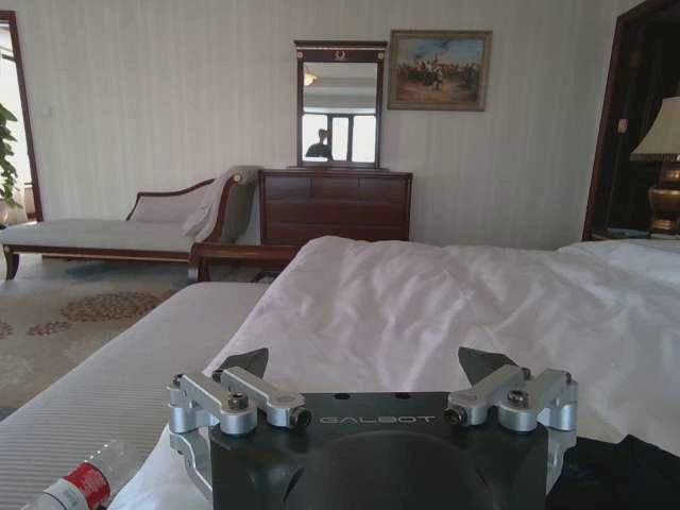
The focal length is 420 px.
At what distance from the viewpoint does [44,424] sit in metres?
0.795

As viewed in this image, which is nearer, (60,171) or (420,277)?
(420,277)

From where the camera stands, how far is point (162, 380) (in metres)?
0.951

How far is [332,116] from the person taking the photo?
3.444 m

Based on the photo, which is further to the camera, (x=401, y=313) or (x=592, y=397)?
(x=401, y=313)

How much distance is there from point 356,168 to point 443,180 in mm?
770

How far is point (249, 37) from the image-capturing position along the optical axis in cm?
336.1

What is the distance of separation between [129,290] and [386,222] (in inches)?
75.85

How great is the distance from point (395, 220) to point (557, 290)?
211.2 cm

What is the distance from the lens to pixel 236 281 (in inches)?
130.72

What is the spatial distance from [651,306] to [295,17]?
329.9cm

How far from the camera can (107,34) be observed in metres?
3.392

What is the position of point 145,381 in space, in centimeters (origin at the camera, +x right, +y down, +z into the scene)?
(-44.8, 27.6, 94.9)

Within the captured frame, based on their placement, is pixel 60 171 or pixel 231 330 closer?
pixel 231 330

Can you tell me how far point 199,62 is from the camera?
134.55 inches

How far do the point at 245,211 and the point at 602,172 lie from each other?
2.855 metres

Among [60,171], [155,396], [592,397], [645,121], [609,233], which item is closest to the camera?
[592,397]

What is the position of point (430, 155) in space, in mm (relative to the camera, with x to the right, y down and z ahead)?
(744, -880, 3509)

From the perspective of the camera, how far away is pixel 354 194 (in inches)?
123.67

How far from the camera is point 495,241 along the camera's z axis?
3638 millimetres

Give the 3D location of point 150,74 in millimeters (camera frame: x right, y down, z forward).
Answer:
(-1589, -1543, 3452)

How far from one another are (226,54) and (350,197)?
1.584 metres

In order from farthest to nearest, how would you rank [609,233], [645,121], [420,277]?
1. [645,121]
2. [609,233]
3. [420,277]
